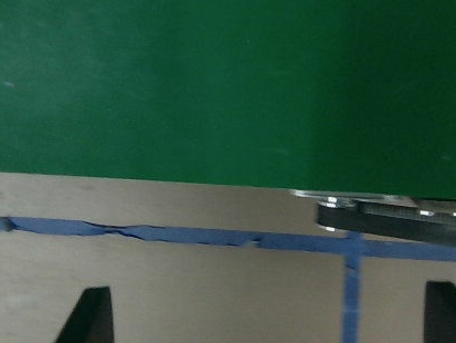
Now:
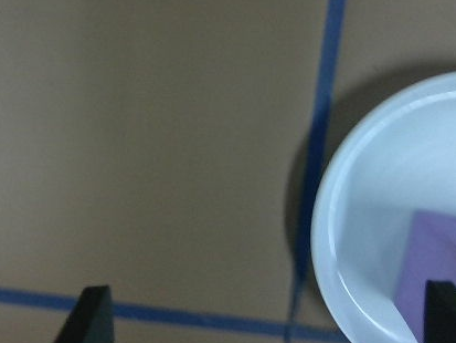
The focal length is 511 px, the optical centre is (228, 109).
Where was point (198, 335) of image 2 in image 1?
out of view
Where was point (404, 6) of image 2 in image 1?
out of view
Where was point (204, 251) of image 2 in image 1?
out of view
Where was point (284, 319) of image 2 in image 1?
out of view
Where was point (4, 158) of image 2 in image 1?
out of view
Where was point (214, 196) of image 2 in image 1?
out of view
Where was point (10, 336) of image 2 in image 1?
out of view
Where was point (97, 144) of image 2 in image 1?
out of view
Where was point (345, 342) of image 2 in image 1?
out of view
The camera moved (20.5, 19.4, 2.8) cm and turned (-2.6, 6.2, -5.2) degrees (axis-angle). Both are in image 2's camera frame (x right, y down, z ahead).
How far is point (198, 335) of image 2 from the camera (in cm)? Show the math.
Match in image 1: out of view, so can't triangulate
Depth by eye ≈ 34.5 cm
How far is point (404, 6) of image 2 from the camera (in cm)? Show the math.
Match in image 1: out of view, so can't triangulate
Depth by eye ≈ 32.3 cm
